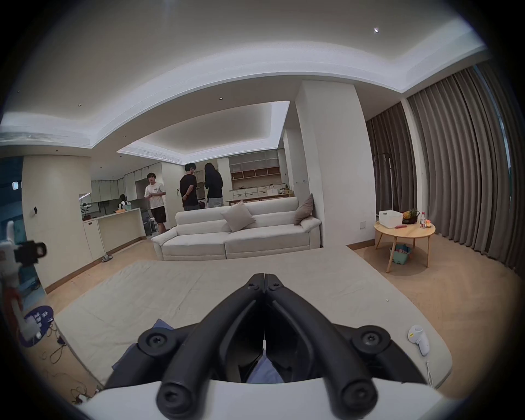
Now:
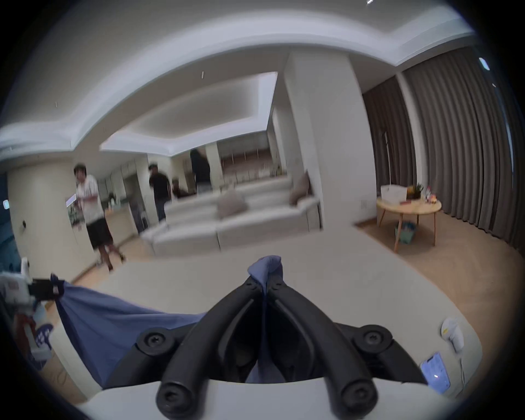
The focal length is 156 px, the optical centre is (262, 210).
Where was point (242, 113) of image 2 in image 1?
[255, 133]
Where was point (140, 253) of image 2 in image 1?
[148, 255]
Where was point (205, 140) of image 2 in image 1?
[217, 153]
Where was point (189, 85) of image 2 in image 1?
[208, 104]
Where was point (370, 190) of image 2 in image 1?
[370, 213]
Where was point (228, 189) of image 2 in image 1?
[237, 204]
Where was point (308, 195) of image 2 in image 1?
[312, 215]
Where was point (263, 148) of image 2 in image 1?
[273, 167]
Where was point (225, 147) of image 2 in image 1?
[237, 162]
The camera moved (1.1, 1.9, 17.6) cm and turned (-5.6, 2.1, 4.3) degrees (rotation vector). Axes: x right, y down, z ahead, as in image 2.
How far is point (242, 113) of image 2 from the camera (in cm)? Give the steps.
Same point in image 1: (255, 133)
Lens distortion: too large to triangulate
Estimated depth: about 394.9 cm
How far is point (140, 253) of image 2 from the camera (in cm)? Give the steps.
Same point in image 1: (148, 255)
Lens distortion: too large to triangulate
Estimated depth: about 241.5 cm
